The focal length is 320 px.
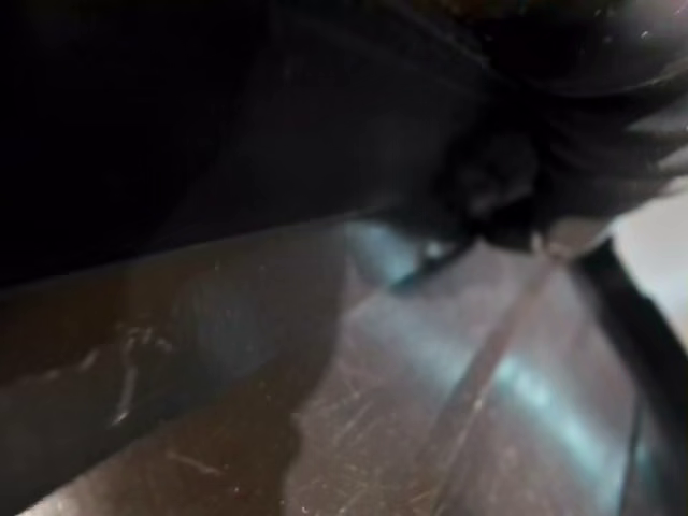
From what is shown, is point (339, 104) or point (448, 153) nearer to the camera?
point (339, 104)

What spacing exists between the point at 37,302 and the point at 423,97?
0.225 ft

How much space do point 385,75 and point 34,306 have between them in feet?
0.197

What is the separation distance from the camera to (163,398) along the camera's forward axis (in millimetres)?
47

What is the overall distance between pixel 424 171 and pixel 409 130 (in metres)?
0.014

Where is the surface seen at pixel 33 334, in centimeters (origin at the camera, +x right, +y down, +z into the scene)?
(-3.7, 0.8, 3.7)

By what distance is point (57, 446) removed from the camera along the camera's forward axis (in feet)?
0.126

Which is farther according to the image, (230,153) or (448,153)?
(448,153)

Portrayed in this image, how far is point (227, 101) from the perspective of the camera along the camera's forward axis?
0.042m

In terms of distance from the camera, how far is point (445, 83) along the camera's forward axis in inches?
2.59

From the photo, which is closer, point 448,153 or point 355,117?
point 355,117

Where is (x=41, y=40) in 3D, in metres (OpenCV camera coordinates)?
(-0.029, -0.021, 0.029)

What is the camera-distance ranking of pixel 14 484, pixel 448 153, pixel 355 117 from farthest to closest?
pixel 448 153 > pixel 355 117 > pixel 14 484

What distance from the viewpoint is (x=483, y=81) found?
70mm

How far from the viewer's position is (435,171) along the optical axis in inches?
3.23

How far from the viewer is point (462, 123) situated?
0.077 metres

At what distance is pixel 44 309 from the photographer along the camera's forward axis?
38 mm

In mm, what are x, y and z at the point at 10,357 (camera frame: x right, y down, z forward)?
(-39, 10, 36)

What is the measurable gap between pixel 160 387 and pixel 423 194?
0.069m

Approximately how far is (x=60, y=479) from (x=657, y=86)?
0.151 meters

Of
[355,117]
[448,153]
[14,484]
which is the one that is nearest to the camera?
[14,484]

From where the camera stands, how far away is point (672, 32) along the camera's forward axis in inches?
2.71
